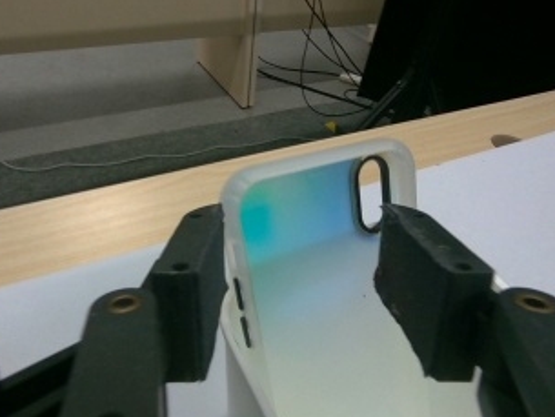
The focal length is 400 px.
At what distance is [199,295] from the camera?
0.235 ft

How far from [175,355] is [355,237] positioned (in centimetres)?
8.8

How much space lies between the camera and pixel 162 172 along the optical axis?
1.327m

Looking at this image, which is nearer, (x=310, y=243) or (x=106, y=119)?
(x=310, y=243)

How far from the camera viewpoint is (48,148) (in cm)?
134.3

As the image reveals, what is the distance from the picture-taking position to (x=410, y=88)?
4.620ft

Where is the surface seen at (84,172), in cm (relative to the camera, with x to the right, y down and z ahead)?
(-63.7, -12.0, 128.1)

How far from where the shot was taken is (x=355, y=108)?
70.31 inches

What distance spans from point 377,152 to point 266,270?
5.7cm

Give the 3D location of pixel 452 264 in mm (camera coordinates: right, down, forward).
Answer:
(33, 11, 75)

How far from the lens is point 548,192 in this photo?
363 mm

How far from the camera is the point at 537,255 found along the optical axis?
11.63 inches

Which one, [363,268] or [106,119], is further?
[106,119]

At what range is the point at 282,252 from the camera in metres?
0.133

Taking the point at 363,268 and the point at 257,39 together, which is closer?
the point at 363,268

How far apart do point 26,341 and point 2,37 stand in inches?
46.47

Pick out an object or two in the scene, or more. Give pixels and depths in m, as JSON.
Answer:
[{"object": "phone case", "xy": [319, 254], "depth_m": 0.141}]

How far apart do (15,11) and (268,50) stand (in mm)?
1264
